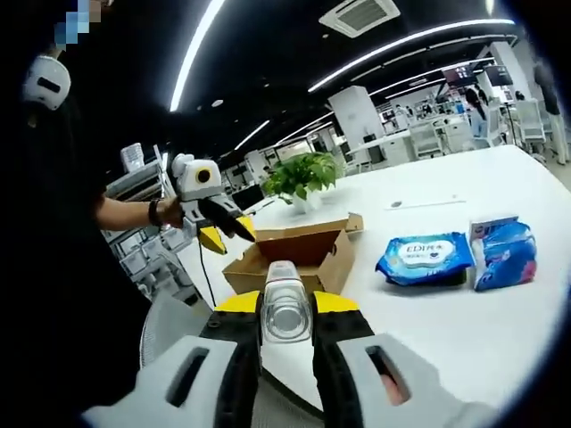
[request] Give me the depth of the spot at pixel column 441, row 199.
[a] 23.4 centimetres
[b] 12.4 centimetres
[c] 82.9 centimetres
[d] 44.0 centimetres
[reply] d
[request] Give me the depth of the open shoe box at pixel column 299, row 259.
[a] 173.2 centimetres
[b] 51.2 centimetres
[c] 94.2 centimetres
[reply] b
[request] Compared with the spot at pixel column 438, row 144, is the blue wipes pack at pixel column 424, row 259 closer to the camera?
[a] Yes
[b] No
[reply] a
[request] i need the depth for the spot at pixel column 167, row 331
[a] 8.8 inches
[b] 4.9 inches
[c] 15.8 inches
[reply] a
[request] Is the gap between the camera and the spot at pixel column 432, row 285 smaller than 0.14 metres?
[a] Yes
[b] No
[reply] b
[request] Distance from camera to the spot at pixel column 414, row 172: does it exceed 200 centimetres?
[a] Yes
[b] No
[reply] b
